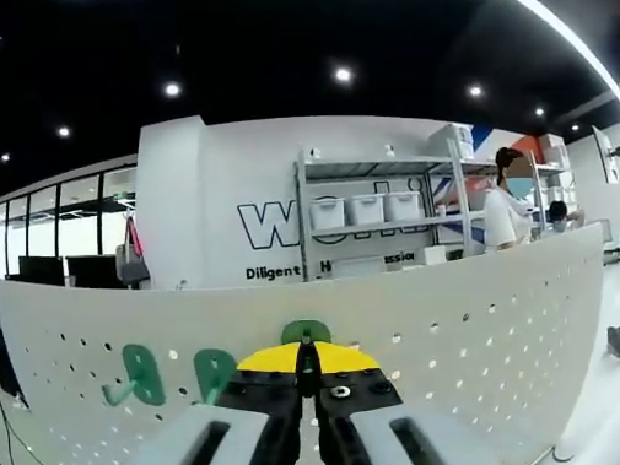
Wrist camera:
### the depth at the green hook @ (306, 331) (m)?
0.12 m

### the depth at the white pegboard @ (480, 313) (m)?
0.14 m

### the depth at point (251, 363) (m)?
0.08 m

